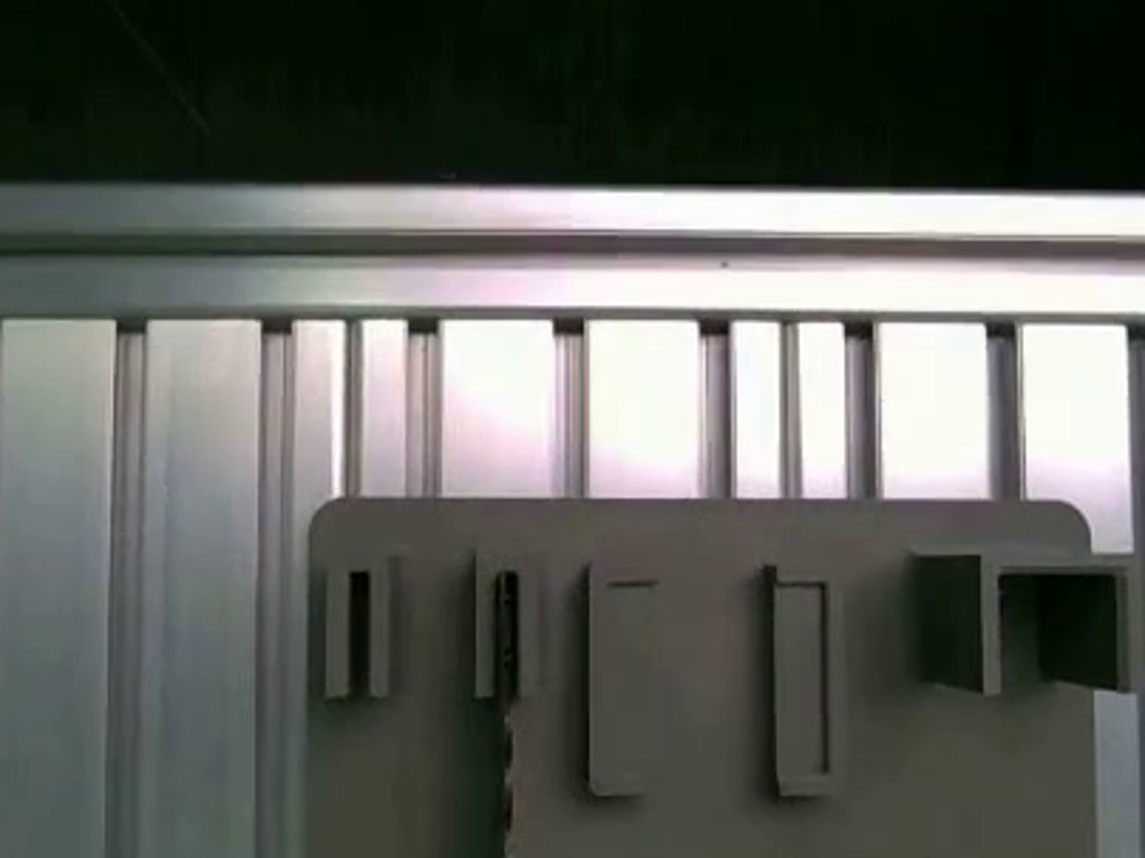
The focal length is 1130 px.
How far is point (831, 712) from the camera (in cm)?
28.1
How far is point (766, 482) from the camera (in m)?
0.303
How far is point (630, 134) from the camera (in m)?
1.085
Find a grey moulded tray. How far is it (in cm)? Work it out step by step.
Pixel: (789, 720)
Endpoints: (309, 803), (1091, 807)
Size in the image = √((1091 − 309)² + (807 − 803)²) = 782 px
Real size ≈ 20.5 cm
Distance = focal length × real size / size in the image = 1130 × 20.5 / 782 = 29.6 cm
